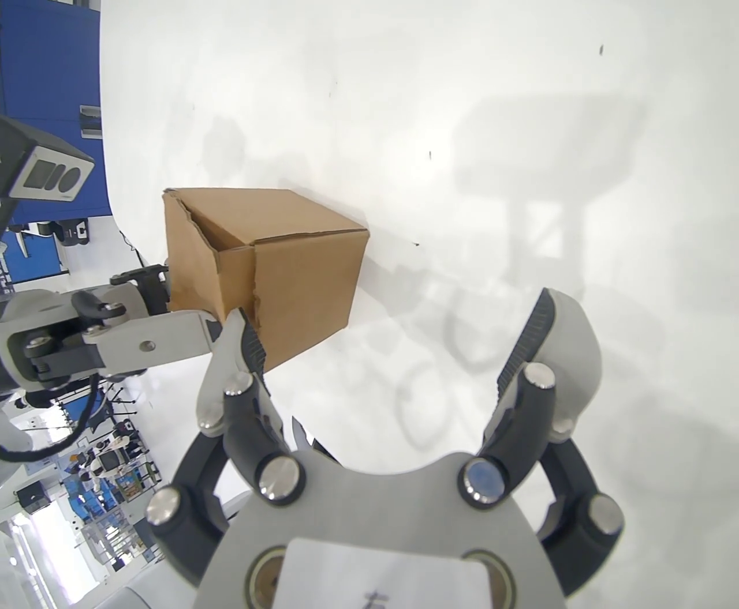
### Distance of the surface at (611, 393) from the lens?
4.9 inches

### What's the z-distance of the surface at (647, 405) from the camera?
4.6 inches

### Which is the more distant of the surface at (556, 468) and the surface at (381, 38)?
the surface at (381, 38)

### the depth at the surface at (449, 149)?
5.3 inches

